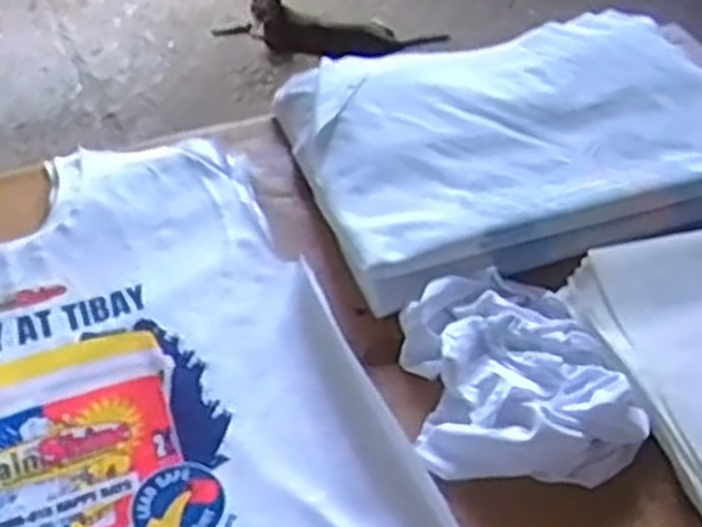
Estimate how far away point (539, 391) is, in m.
0.820
